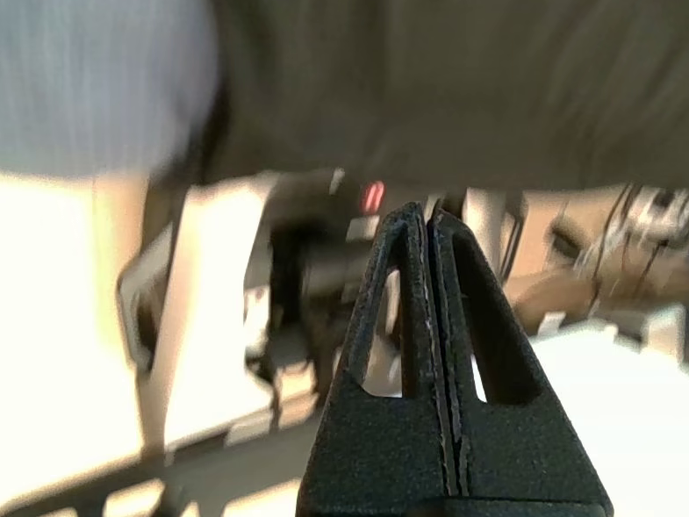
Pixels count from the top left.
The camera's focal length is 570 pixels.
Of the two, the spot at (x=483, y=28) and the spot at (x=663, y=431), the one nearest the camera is the spot at (x=483, y=28).
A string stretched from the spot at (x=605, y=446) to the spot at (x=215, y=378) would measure 51 cm.
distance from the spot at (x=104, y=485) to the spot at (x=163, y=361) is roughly 37 cm
